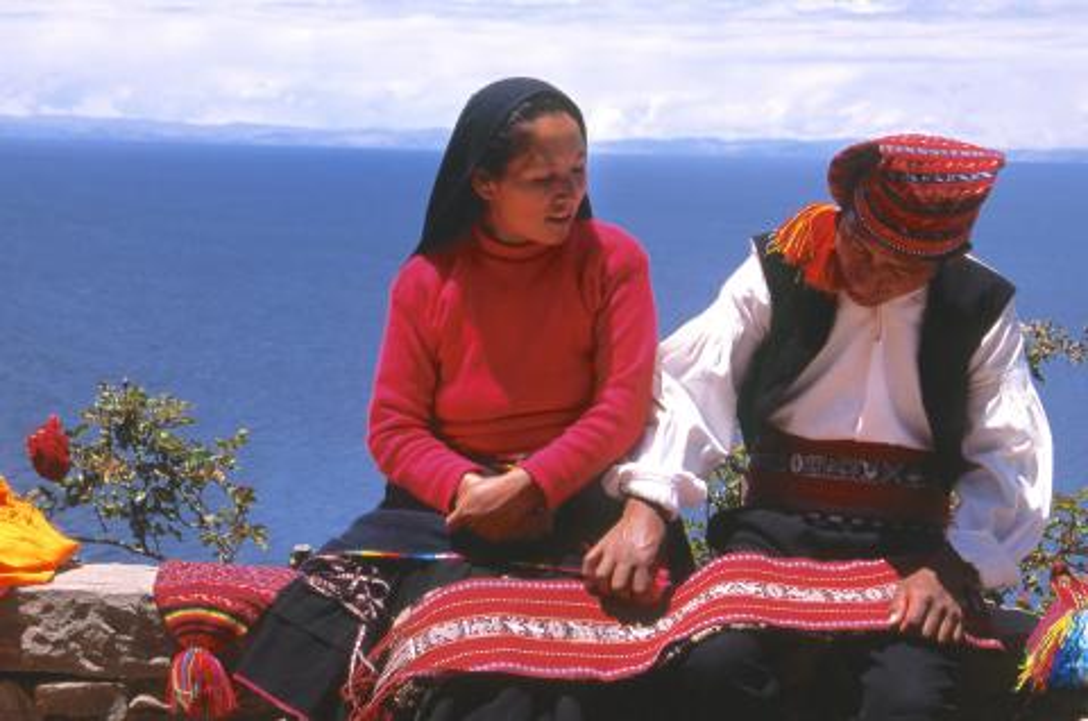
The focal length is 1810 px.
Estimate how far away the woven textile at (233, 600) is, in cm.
387.3
